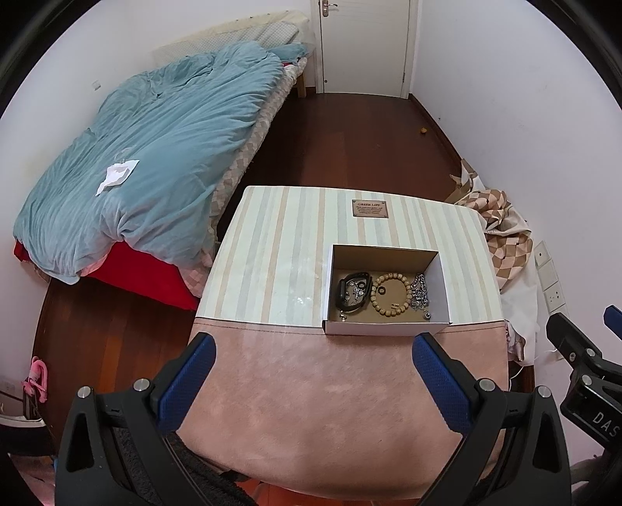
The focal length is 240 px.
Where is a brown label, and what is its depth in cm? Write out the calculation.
Location: (361, 208)
Opposite edges: (352, 208), (387, 209)
Span in the image = sqrt((387 - 352)**2 + (209 - 208)**2) = 35 px
Real span ~ 7.4 cm
Depth = focal length * real span / span in the image = 240 * 7.4 / 35 = 50.7 cm
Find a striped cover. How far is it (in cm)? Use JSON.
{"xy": [268, 271], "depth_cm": 41.9}
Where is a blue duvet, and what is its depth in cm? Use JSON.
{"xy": [182, 118], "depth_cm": 55.2}
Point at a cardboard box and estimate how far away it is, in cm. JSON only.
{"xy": [346, 259], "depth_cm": 38.2}
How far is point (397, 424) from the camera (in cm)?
27.6
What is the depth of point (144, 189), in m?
0.362
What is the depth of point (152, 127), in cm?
59.9
